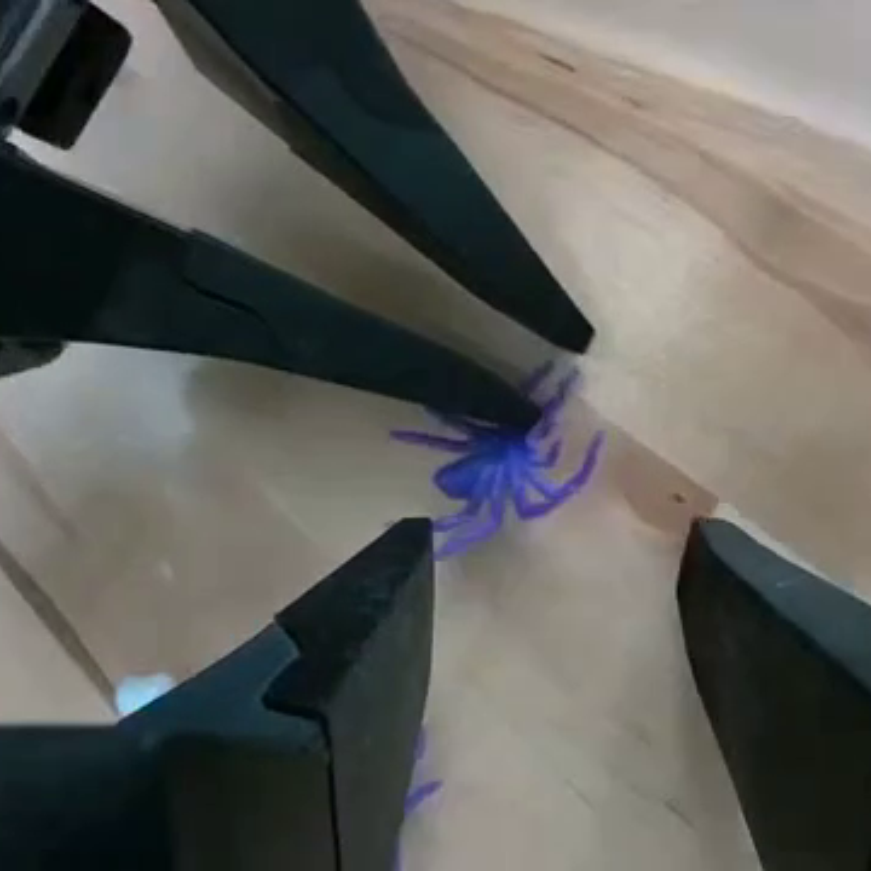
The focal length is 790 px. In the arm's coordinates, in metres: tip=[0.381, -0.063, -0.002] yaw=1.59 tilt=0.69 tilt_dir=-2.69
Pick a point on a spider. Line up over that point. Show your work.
Spider: at (504, 465)
Spot straight below the gripper: (580, 568)
Error right in the image ~ -0.011 m
Error up in the image ~ 0.016 m
Image right, in the arm's axes = (cos(yaw), sin(yaw)) = (cos(1.59), sin(1.59)) = (-0.019, 1.000)
Image up, in the arm's axes = (-sin(yaw), cos(yaw)) = (-1.000, -0.019)
Move = error right * image right + error up * image up = -0.011 * (-0.019, 1.000) + 0.016 * (-1.000, -0.019) = (-0.016, -0.011) m
Goal = tip + move = (0.381, -0.063) + (-0.016, -0.011) = (0.365, -0.074) m
Length of the move = sqrt((-0.016)**2 + (-0.011)**2) = 0.019 m
Lined up before moving (within 0.02 m)? 0.019 < 0.02, so yes
